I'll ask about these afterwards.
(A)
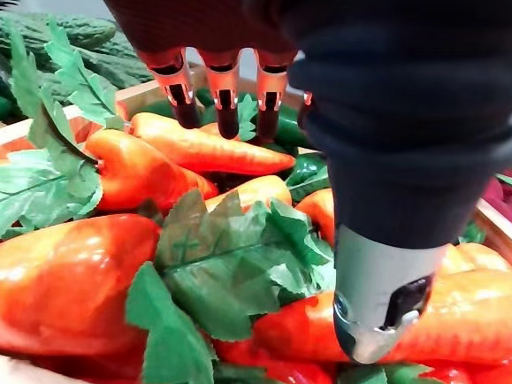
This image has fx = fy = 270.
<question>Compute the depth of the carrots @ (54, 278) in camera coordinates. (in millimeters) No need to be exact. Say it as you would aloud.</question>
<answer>seventy-seven millimetres</answer>
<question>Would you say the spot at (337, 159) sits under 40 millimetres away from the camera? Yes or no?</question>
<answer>no</answer>
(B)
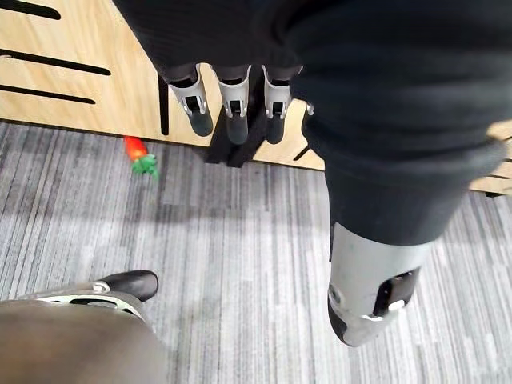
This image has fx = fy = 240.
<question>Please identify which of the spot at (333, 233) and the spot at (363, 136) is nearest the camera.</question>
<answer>the spot at (363, 136)</answer>
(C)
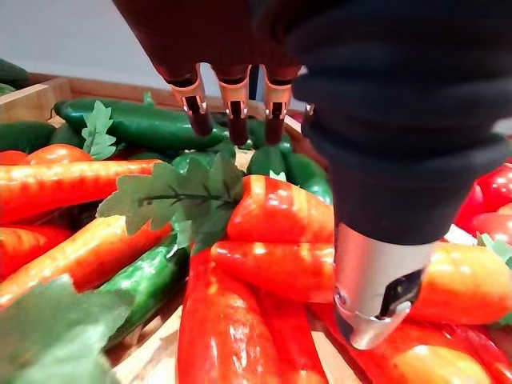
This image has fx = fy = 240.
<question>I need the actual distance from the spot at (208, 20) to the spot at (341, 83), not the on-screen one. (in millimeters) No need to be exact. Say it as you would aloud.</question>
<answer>forty-three millimetres</answer>
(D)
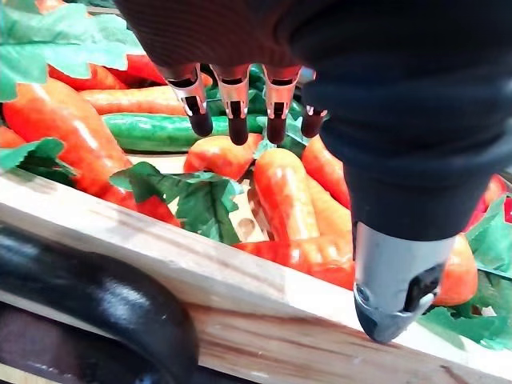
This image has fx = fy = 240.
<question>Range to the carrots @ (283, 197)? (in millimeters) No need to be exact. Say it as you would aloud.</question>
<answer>one hundred eighty-two millimetres</answer>
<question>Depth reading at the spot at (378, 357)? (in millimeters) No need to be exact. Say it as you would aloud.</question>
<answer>ninety-eight millimetres</answer>
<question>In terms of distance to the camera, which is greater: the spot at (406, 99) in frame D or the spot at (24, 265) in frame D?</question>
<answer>the spot at (24, 265) in frame D</answer>
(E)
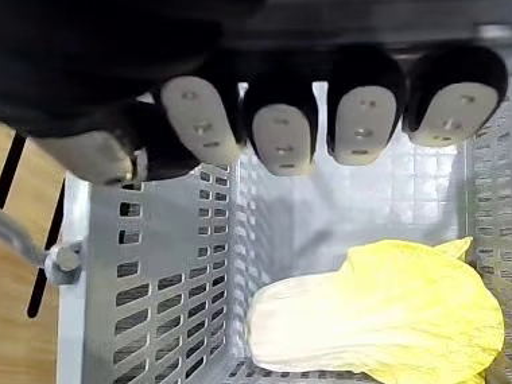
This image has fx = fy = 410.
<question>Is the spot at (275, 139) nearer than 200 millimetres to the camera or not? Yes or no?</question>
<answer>yes</answer>
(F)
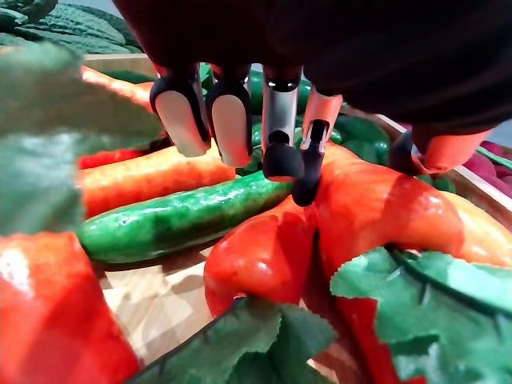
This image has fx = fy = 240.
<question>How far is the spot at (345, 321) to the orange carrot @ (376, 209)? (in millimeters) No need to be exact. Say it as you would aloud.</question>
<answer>sixty-four millimetres</answer>
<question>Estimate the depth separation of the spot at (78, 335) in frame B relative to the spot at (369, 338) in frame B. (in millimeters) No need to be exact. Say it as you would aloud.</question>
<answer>forty-nine millimetres</answer>
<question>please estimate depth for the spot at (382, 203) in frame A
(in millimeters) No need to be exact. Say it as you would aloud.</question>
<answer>fifty-six millimetres</answer>
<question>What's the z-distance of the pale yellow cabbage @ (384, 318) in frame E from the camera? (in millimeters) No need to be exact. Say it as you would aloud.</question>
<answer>three hundred thirteen millimetres</answer>
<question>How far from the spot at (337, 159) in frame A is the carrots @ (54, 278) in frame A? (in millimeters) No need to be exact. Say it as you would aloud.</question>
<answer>eighty-six millimetres</answer>
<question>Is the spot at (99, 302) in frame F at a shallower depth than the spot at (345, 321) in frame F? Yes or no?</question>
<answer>yes</answer>
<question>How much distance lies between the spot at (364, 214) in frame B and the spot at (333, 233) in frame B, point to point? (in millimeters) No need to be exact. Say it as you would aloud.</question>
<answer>eighteen millimetres</answer>
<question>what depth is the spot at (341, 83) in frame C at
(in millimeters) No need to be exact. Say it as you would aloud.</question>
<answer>forty-nine millimetres</answer>
